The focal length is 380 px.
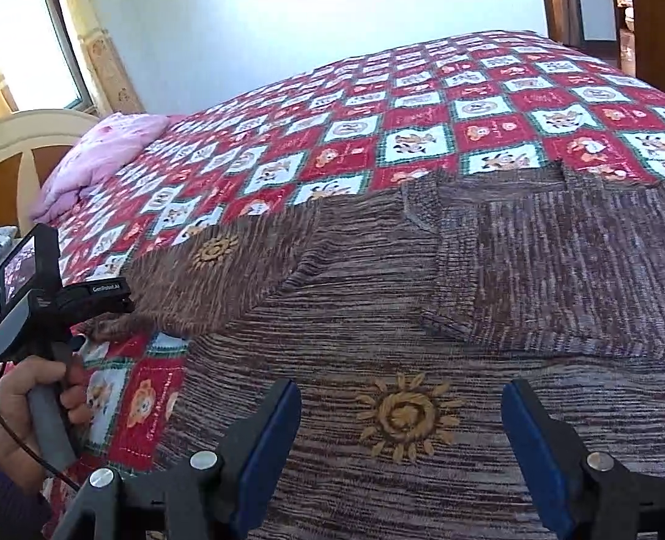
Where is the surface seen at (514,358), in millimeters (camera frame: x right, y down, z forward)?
(96, 47, 179)

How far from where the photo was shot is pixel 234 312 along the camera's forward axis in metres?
0.297

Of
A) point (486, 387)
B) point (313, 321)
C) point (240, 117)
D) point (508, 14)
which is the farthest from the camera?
point (508, 14)

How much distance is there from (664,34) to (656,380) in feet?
8.778

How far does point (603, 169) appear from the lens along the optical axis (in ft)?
0.910

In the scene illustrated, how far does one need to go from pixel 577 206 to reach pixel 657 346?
12.9cm

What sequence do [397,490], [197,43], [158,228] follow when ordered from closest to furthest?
[397,490] < [158,228] < [197,43]

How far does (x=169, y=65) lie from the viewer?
205.0 cm

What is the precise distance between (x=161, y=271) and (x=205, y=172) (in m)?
0.319

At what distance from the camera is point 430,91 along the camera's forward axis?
60.1 cm

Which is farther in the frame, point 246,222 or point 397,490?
point 246,222

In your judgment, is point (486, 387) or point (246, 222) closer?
point (486, 387)

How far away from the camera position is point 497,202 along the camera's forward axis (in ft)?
0.917

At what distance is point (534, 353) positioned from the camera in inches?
6.92

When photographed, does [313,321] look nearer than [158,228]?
Yes

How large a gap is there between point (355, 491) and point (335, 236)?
0.707 feet

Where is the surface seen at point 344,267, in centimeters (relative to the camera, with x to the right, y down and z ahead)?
(0.9, -0.2, 29.1)

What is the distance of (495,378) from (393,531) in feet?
0.307

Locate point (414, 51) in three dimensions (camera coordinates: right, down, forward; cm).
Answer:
(23.1, -70.4, 103.7)

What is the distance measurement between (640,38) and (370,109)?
259.6cm

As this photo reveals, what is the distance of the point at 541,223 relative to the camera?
239 millimetres

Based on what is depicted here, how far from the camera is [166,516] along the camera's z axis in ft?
0.188

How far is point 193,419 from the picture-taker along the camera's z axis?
0.751 ft
